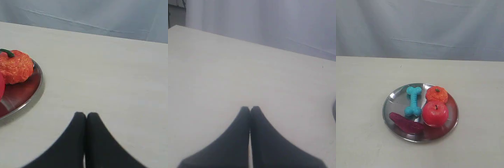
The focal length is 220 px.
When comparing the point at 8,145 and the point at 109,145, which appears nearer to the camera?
the point at 109,145

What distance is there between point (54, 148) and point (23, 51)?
1.692 ft

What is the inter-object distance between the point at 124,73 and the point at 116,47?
139mm

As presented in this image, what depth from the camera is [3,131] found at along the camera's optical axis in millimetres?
345

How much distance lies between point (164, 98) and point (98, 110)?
143mm

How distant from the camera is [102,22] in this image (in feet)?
3.307

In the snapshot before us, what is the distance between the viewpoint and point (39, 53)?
1.832 ft

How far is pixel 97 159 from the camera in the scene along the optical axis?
0.239 feet

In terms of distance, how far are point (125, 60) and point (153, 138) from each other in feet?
0.817

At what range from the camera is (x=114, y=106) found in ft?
1.345

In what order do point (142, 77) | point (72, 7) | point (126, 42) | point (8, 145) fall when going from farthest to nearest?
1. point (72, 7)
2. point (126, 42)
3. point (142, 77)
4. point (8, 145)

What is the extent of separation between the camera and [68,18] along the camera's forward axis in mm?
1016

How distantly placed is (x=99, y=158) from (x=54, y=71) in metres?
0.432

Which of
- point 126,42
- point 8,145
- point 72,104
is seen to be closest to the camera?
point 8,145

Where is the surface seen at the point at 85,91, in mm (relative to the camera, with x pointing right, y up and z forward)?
(2, -15, 441)

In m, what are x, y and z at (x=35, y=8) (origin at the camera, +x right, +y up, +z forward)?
(-0.230, 0.359, 1.005)

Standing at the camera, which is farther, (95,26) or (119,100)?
(95,26)

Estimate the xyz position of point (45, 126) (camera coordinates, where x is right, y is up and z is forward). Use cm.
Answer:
(-6.4, -7.0, 35.8)

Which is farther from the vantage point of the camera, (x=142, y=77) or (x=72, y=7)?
(x=72, y=7)

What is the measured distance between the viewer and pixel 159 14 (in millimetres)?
942

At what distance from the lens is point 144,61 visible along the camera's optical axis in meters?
0.556

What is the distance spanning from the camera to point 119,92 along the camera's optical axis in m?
0.444

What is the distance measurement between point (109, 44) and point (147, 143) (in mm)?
355
